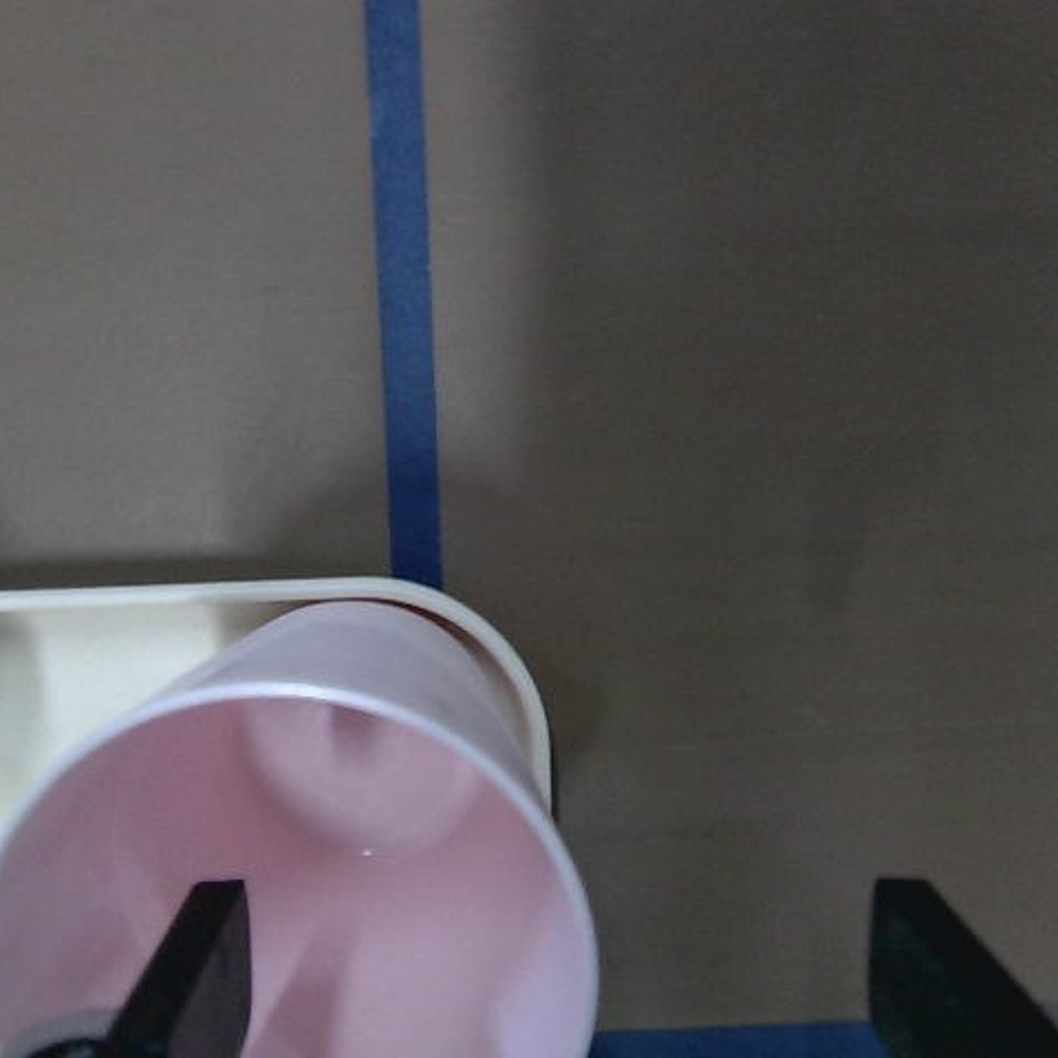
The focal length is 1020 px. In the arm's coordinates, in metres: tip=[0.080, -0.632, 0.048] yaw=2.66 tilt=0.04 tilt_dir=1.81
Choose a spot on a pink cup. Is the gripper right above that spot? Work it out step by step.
Pink cup: at (336, 765)
Where the gripper would land: (569, 899)
Gap right in the image ≈ -0.043 m
Gap up in the image ≈ 0.005 m
Image right, in the arm's axes = (cos(yaw), sin(yaw)) = (cos(2.66), sin(2.66)) = (-0.886, 0.463)
Image up, in the arm's axes = (-sin(yaw), cos(yaw)) = (-0.463, -0.886)
Move = gap right × image right + gap up × image up = -0.043 × (-0.886, 0.463) + 0.005 × (-0.463, -0.886) = (0.036, -0.024) m
Target = tip + move = (0.080, -0.632) + (0.036, -0.024) = (0.116, -0.656) m
Length of the move = √(0.036² + (-0.024)²) = 0.043 m
Lined up (within 0.02 m)? 0.043 ≥ 0.02, so no
